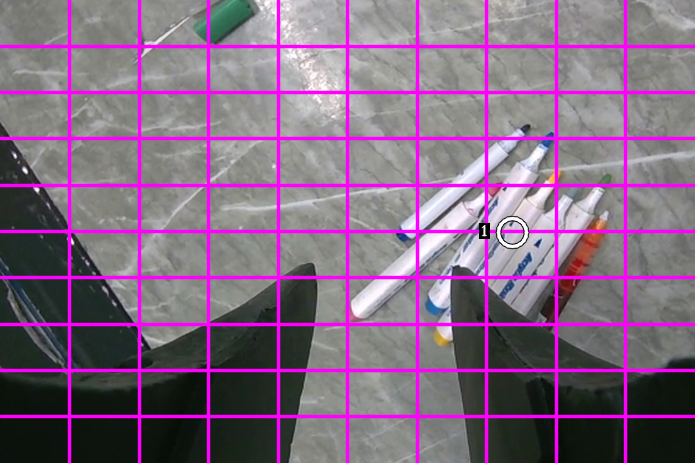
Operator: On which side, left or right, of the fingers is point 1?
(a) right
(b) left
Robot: a
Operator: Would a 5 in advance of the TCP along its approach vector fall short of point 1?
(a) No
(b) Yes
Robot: a
